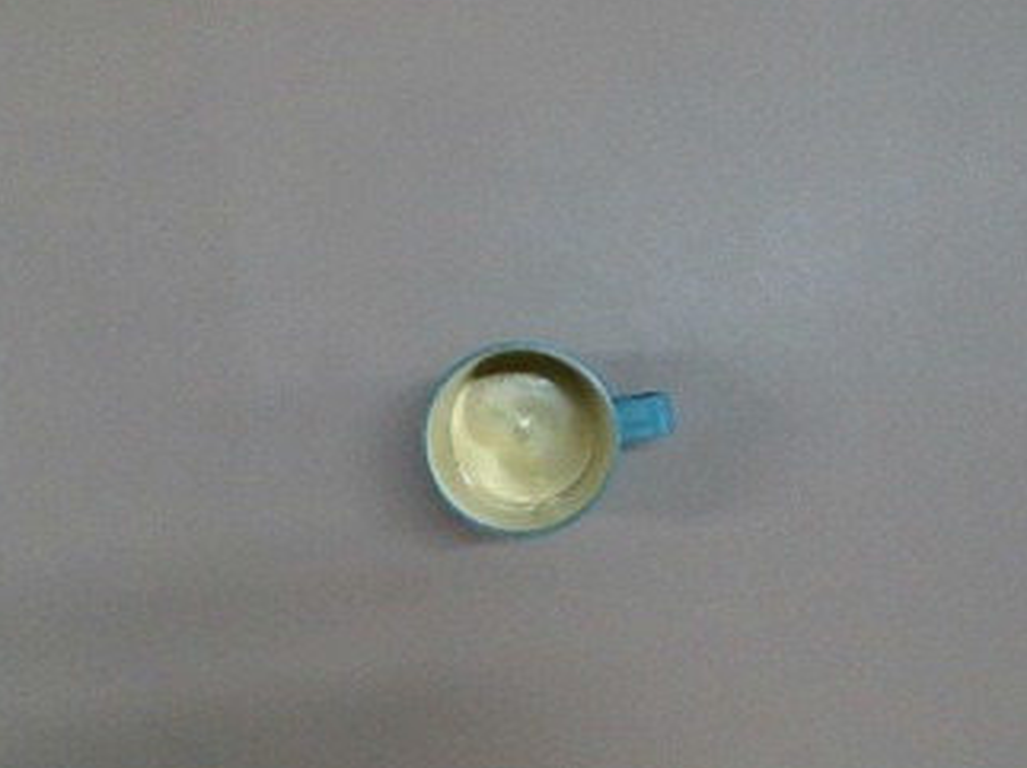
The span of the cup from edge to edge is nine centimetres.
